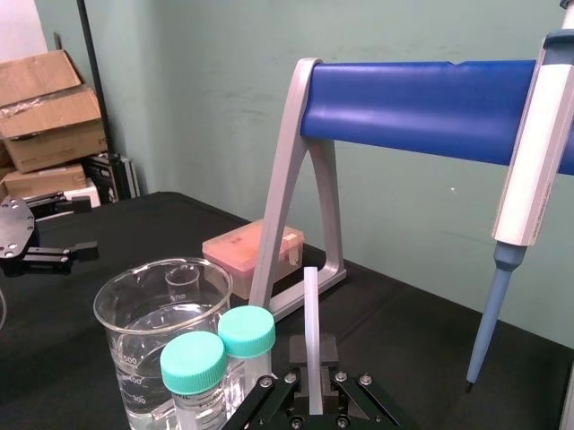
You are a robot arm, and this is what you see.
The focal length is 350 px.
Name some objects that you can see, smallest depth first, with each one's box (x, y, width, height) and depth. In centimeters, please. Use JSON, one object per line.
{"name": "white pipette", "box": [466, 0, 108, 391], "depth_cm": 19.3}
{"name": "blue pipette stand", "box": [249, 56, 325, 327], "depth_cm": 24.7}
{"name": "glass beaker", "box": [93, 258, 139, 172], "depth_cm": 27.9}
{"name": "pink plastic box", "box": [203, 219, 101, 80], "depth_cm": 45.1}
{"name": "cardboard box", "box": [0, 51, 107, 122], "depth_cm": 151.8}
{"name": "cardboard box", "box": [3, 165, 83, 33], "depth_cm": 156.3}

